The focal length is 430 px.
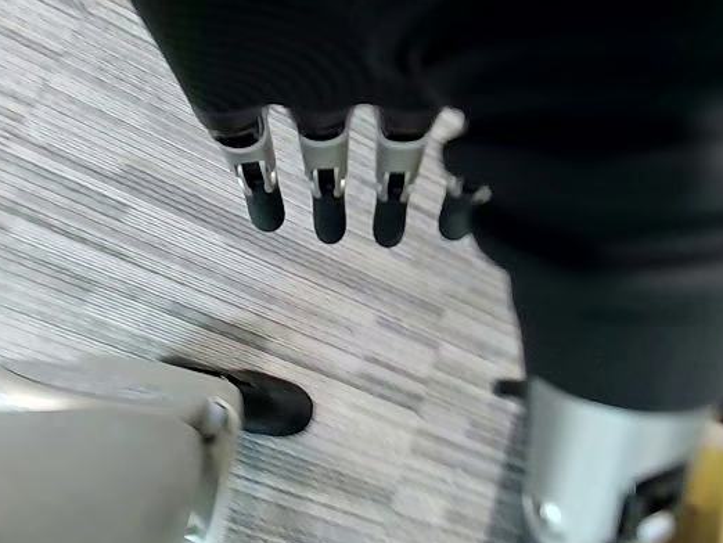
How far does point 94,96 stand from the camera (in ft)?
1.599

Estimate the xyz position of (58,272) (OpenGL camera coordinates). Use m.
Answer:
(-0.295, -0.002, -0.449)

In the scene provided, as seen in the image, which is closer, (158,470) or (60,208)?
(158,470)

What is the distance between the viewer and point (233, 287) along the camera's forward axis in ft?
1.588

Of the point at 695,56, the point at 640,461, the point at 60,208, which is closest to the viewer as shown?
the point at 695,56

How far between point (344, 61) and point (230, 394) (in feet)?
0.837

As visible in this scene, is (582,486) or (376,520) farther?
(376,520)

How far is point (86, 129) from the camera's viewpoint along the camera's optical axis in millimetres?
479

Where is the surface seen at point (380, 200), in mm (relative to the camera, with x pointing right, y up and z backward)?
(7, 25, -156)

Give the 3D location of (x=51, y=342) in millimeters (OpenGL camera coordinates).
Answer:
(-297, -70, -435)

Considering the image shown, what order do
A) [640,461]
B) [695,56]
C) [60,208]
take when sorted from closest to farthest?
[695,56], [640,461], [60,208]

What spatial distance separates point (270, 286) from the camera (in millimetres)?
494

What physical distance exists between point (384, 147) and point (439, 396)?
17.41 inches

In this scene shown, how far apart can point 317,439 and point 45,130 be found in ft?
1.386

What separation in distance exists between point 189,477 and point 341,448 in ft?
1.118

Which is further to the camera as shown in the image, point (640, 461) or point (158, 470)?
point (158, 470)

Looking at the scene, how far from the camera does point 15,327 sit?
43.0cm

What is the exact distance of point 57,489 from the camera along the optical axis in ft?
0.380

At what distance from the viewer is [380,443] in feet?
1.604

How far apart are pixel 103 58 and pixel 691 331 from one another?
0.593 meters

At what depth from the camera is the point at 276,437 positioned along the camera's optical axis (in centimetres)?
46.3

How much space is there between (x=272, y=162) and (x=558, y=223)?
0.402 feet

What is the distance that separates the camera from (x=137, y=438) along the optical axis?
15.5cm
